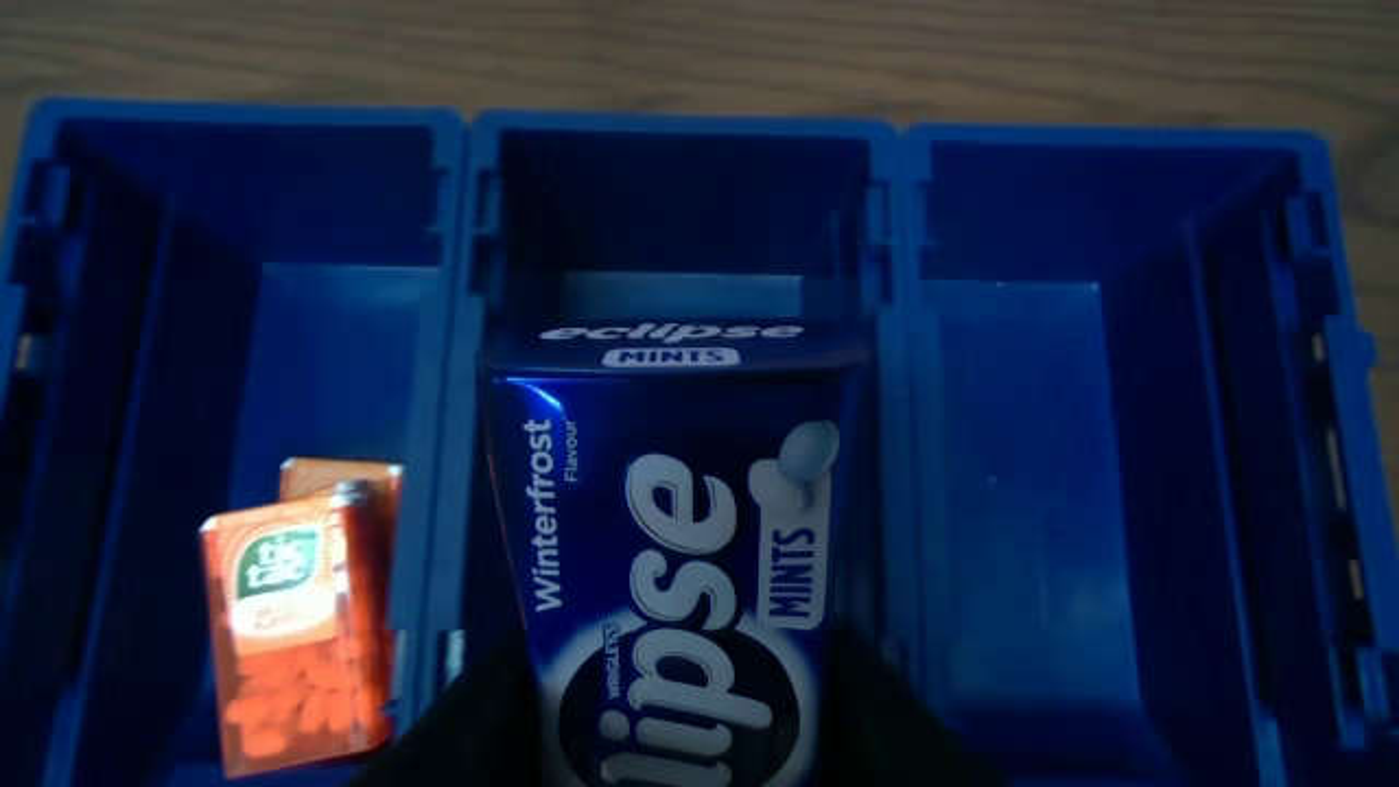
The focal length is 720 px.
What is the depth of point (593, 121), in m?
0.17
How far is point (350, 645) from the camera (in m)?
0.18
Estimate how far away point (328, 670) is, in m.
0.18
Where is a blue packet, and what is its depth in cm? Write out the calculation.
Position in the image: (667, 425)
Opposite edges: (510, 554), (831, 554)
Apparent span = 831 − 510 = 321 px
Real span ≈ 3.1 cm
Depth = focal length × real span ÷ apparent span = 720 × 3.1 ÷ 321 = 7.0 cm
